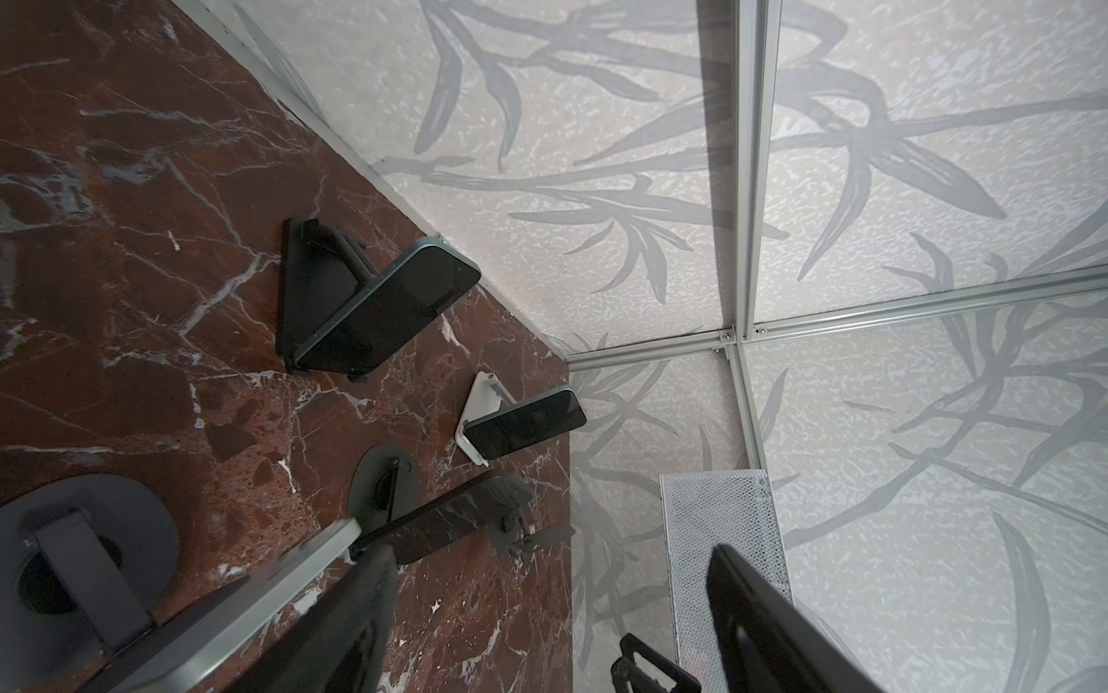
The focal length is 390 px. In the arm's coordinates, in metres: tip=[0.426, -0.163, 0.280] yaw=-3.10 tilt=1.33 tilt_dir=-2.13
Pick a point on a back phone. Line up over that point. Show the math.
Back phone: pixel (544, 417)
Spot straight below the gripper: (38, 566)
Offset right in the image: about 0.328 m
Offset up in the image: about 0.145 m
Image right, in the arm's axes = (cos(yaw), sin(yaw)) = (cos(-3.10), sin(-3.10)) = (-0.999, -0.042)
Image up, in the arm's axes = (-sin(yaw), cos(yaw)) = (0.042, -0.999)
Move = offset right * image right + offset up * image up = 0.328 * (-0.999, -0.042) + 0.145 * (0.042, -0.999) = (-0.322, -0.159) m
Goal = tip + move = (0.426, -0.163) + (-0.322, -0.159) = (0.104, -0.322) m
Length of the move = sqrt((-0.322)^2 + (-0.159)^2) = 0.359 m
Already lined up (within 0.02 m)? 0.359 >= 0.02, so no
